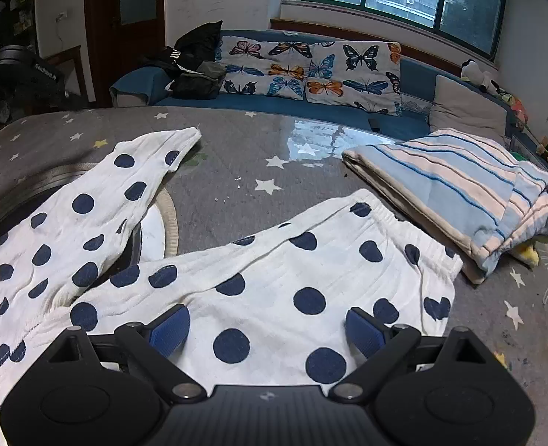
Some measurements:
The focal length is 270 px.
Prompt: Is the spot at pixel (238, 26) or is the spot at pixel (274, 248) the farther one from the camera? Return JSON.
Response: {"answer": "spot at pixel (238, 26)"}

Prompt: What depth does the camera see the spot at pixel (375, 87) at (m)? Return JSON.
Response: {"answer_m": 1.46}

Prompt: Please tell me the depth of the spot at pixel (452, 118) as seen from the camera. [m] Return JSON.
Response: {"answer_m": 1.41}

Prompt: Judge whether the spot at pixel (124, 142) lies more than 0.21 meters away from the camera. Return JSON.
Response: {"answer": true}

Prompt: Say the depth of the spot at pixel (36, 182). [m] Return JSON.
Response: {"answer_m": 0.26}

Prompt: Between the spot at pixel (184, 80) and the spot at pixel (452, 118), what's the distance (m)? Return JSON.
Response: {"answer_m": 1.62}

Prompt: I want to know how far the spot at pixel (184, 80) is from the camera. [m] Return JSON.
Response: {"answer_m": 1.28}

